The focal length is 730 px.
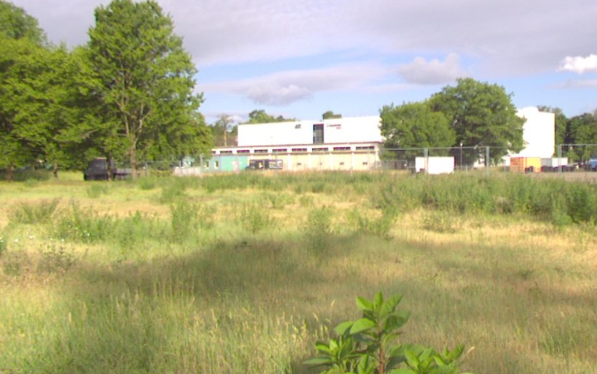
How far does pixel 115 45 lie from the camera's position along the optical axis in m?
43.7

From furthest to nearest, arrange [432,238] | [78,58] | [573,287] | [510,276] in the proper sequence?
1. [78,58]
2. [432,238]
3. [510,276]
4. [573,287]

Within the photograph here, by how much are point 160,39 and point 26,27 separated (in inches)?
1374

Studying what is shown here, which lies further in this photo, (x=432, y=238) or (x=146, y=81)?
(x=146, y=81)

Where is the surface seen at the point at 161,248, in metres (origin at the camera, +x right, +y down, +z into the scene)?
(-2.28, 1.00, 12.56)

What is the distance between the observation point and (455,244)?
12683 millimetres

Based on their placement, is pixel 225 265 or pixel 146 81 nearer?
pixel 225 265

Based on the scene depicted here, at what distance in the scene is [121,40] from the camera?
44492mm

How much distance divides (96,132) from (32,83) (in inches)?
520

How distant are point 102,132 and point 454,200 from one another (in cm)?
3271

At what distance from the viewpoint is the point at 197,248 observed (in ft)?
42.1

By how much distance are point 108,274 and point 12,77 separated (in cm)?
4875

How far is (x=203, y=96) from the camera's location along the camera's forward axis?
4859 cm

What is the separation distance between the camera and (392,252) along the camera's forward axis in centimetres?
1113

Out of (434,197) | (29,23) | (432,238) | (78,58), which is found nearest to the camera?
(432,238)

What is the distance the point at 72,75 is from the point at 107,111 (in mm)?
4022

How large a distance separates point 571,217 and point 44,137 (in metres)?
46.2

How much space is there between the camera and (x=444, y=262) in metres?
10.3

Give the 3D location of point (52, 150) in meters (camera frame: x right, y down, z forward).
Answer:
(-17.07, -2.56, 53.01)

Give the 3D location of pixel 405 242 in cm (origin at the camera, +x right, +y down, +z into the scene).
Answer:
(203, 101, 1361)

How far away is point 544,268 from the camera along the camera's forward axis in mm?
9858

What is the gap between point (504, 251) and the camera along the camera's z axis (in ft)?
38.3

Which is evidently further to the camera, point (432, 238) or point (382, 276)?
point (432, 238)
